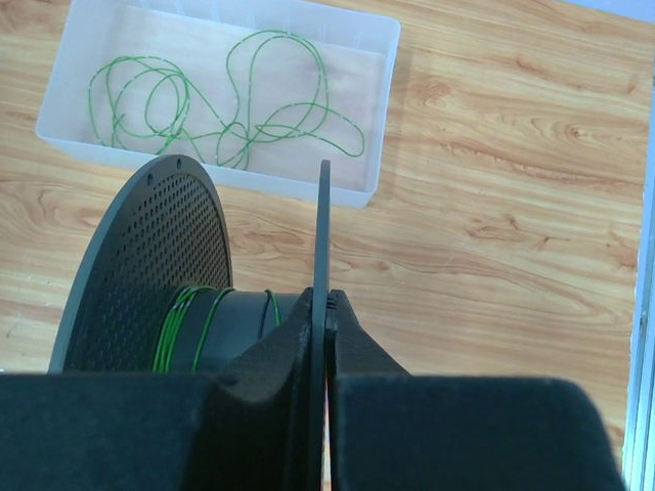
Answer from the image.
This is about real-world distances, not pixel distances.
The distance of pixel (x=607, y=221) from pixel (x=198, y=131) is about 42.6 centimetres.
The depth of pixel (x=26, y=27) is 44.2 centimetres.
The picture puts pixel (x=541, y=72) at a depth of 46.5 centimetres.
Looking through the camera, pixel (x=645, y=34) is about 47.9 centimetres away.
